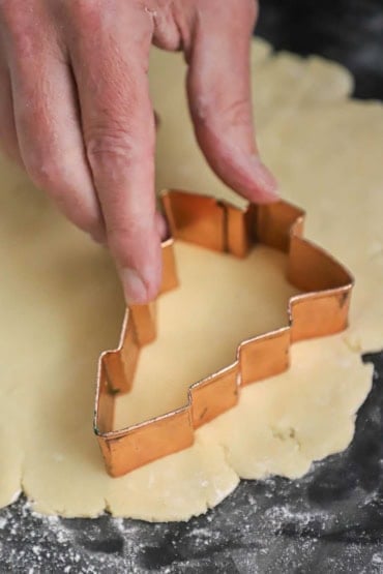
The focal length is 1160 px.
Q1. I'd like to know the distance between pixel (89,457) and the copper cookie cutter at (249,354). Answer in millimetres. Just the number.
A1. 51

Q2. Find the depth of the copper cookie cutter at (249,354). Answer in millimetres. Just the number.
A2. 310

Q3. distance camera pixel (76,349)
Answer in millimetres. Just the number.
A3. 325

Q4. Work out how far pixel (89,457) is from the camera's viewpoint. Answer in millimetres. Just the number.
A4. 307

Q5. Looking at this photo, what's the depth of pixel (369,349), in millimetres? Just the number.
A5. 323

